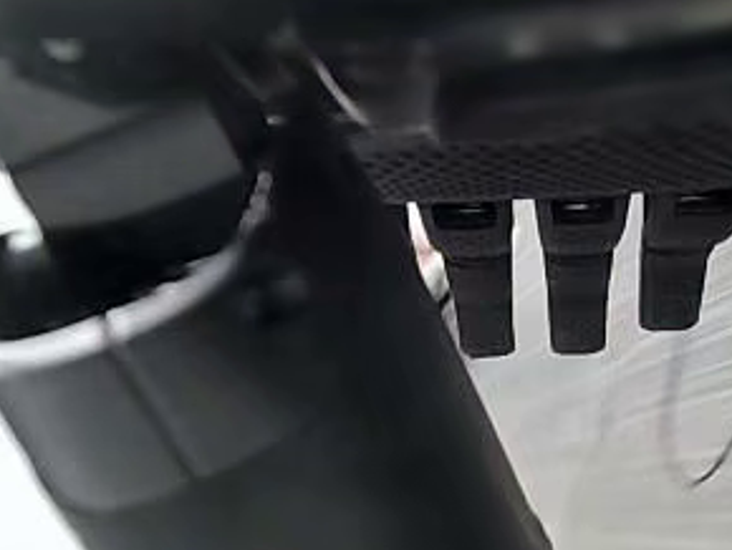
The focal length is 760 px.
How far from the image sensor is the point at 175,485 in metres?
0.054

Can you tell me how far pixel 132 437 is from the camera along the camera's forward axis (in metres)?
0.053

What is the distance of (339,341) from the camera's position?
0.054 m

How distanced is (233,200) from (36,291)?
1.5 centimetres

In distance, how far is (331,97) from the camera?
5.6cm

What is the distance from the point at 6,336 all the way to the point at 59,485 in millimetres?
11

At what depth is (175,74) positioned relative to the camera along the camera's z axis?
0.052 m

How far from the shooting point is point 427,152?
7.4cm

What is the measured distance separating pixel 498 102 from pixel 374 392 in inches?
0.86

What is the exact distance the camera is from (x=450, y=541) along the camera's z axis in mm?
59

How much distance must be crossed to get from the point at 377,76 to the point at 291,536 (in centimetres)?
3.2

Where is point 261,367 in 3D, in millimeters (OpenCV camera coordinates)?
(-7, 6, 52)

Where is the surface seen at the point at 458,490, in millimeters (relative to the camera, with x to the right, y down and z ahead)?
(7, 17, 60)

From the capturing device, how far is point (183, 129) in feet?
0.176

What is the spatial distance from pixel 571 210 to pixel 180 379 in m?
0.093

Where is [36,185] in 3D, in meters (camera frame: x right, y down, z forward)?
(-0.021, -0.005, 0.057)

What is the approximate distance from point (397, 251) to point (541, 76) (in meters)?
0.017

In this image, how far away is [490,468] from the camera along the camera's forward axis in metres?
0.065
